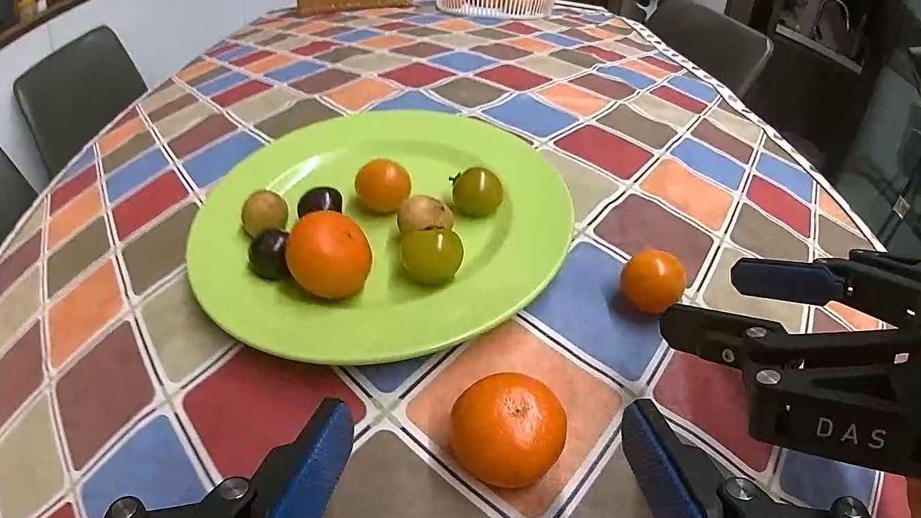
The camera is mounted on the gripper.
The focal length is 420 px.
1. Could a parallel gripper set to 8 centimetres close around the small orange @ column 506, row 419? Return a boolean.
True
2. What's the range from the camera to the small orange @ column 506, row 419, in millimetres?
Looks like 130 millimetres.
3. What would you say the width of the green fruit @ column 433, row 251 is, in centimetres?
Approximately 2.9 centimetres.
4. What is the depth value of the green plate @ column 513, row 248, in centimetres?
About 21.1 centimetres from the camera.
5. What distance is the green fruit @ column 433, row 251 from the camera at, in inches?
Estimated at 7.4 inches.
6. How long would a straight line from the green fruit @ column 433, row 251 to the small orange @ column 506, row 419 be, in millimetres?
Roughly 88 millimetres.
